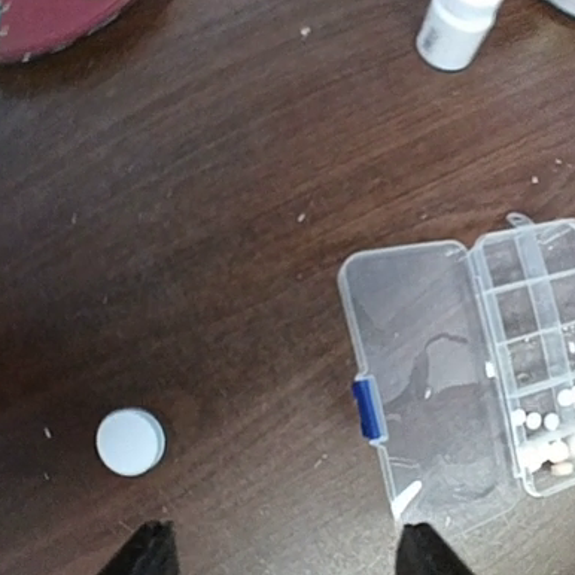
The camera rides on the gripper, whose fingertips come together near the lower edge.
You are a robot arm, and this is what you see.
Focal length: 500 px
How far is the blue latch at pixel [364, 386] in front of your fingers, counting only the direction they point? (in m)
Approx. 0.102 m.
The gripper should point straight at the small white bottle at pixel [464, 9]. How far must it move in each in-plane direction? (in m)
Right: 0.084 m, then up: 0.125 m.
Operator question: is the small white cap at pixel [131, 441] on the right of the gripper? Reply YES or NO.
NO.
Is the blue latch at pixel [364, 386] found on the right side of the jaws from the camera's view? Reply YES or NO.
YES.
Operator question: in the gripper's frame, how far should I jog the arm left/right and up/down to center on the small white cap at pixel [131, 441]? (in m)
Left: 0.068 m, then down: 0.058 m.
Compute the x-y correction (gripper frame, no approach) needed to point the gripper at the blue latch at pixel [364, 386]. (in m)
Right: 0.030 m, then down: 0.031 m.
